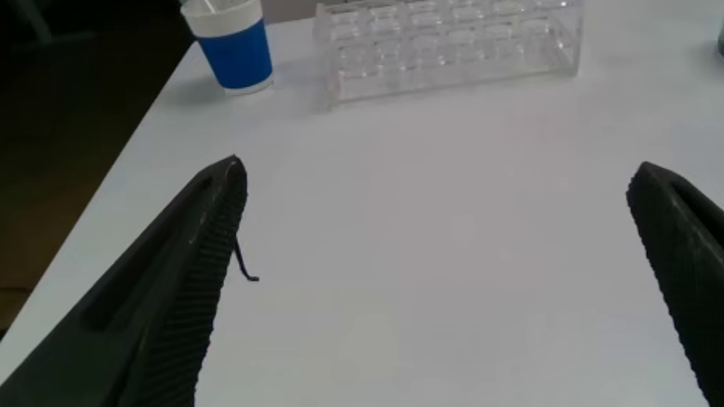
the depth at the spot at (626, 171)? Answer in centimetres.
34.9 cm
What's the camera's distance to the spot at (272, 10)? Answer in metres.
1.316 m
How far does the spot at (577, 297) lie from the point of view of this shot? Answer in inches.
11.1 in
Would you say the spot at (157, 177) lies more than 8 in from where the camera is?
Yes
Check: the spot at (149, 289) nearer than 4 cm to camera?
No
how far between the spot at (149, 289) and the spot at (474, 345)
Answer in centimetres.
22.2 cm
